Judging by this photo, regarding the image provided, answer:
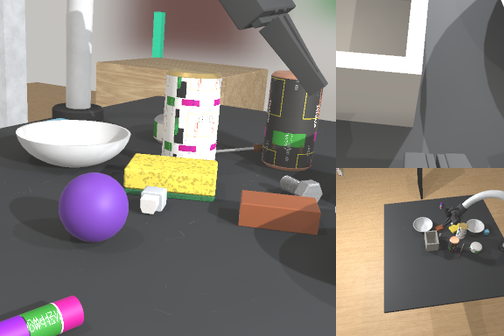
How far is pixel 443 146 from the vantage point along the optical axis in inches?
9.68

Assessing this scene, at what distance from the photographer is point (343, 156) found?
24.1cm

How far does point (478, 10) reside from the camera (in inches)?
10.88

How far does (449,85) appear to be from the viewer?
0.848 ft

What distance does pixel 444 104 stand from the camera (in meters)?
0.255
